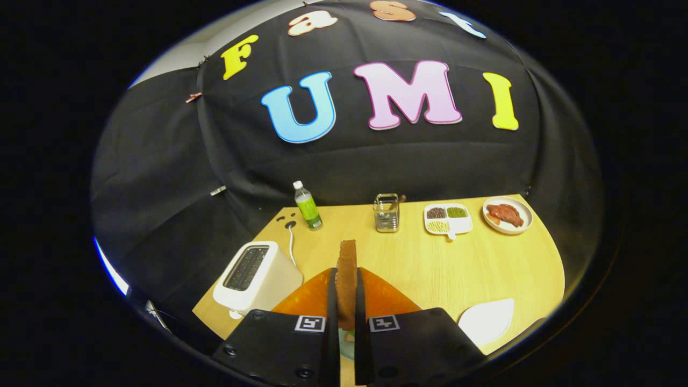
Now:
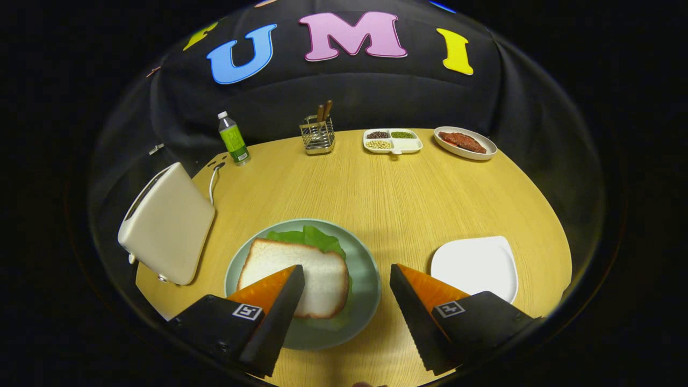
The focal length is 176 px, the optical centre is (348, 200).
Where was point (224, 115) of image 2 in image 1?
[300, 186]
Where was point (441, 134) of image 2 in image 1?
[488, 208]
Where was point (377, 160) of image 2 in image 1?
[436, 241]
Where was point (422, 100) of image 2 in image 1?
[473, 168]
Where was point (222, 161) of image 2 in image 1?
[292, 219]
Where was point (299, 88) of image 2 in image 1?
[364, 159]
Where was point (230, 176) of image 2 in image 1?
[307, 240]
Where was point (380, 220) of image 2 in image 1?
[435, 296]
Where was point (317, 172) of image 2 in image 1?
[388, 251]
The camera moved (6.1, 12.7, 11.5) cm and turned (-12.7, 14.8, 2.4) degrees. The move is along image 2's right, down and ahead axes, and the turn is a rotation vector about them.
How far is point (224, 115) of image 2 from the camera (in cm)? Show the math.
Match in image 1: (300, 186)
Lens distortion: too large to triangulate
Estimated depth ≈ 37.8 cm
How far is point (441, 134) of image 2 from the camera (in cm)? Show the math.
Match in image 1: (488, 208)
Lens distortion: too large to triangulate
Estimated depth ≈ 44.9 cm
